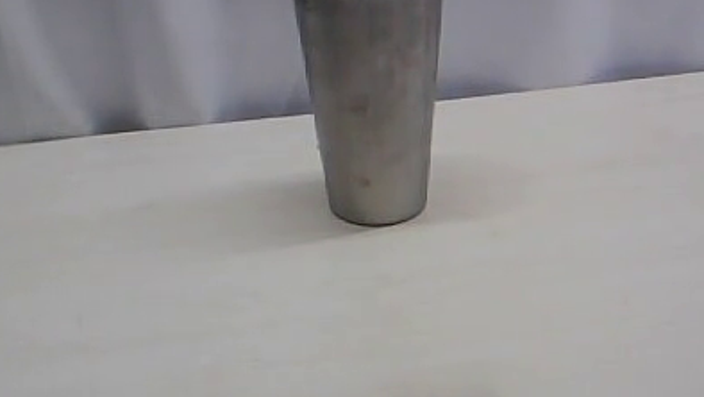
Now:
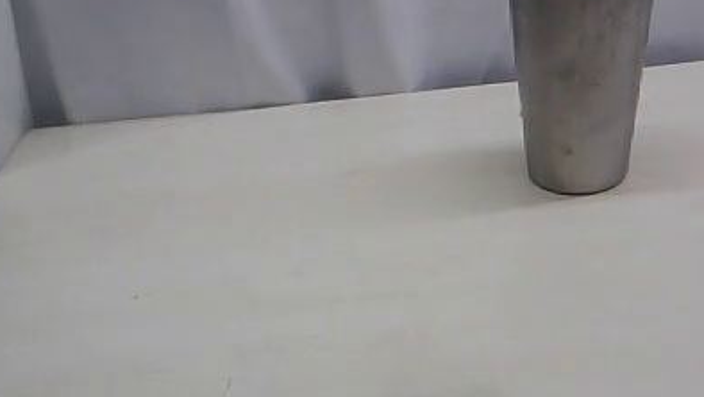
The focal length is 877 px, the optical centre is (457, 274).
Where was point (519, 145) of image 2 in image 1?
[319, 177]
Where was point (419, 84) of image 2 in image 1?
[216, 115]
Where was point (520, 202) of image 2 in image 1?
[322, 235]
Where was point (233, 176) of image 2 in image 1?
[7, 215]
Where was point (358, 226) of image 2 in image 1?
[149, 264]
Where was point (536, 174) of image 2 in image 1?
[336, 206]
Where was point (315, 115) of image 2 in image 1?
[102, 148]
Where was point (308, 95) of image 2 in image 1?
[94, 127]
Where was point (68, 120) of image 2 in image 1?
out of view
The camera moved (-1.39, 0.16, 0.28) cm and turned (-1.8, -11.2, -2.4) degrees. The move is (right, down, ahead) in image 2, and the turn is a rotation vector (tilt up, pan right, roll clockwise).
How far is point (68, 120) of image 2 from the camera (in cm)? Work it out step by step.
Same point in image 1: out of view, so can't triangulate
Depth ~ 66.5 cm
